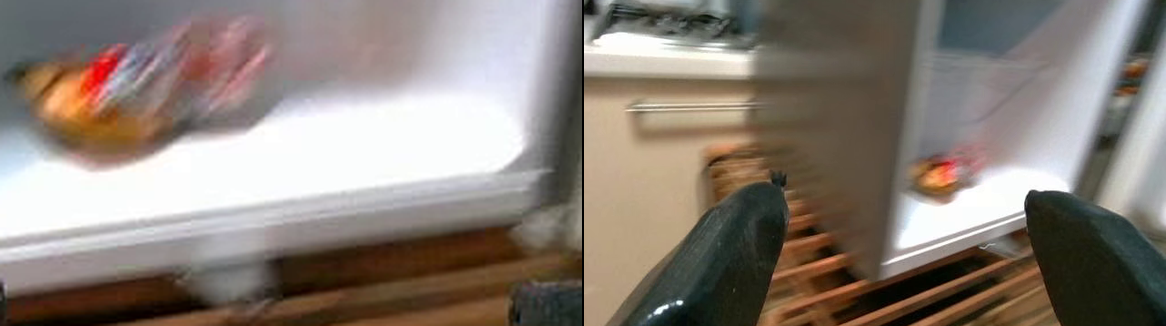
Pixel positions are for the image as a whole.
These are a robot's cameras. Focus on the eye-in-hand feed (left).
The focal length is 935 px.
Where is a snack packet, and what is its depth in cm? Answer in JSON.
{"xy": [139, 81], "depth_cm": 47.5}
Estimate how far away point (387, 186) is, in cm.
46.9
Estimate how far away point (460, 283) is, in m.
0.472
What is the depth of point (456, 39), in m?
0.535
